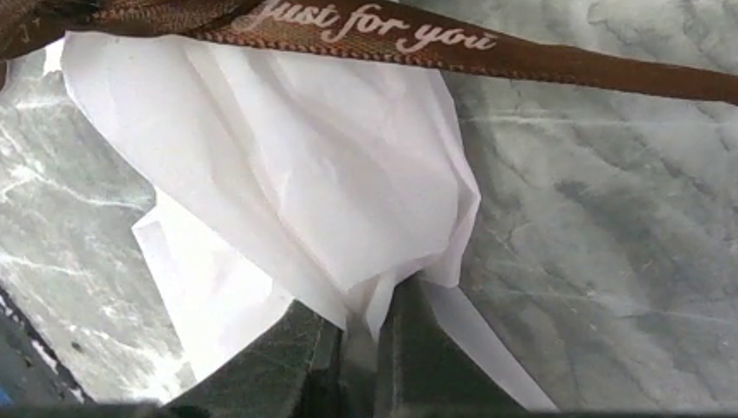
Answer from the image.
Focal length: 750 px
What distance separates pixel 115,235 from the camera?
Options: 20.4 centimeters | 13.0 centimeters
20.4 centimeters
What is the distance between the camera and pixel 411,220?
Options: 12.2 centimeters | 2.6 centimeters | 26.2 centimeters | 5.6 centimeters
12.2 centimeters
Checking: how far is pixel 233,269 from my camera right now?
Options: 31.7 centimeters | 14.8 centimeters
14.8 centimeters
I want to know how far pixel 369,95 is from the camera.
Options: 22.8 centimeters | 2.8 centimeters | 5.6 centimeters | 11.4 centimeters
11.4 centimeters
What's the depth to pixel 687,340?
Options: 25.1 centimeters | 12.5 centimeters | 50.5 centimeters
12.5 centimeters
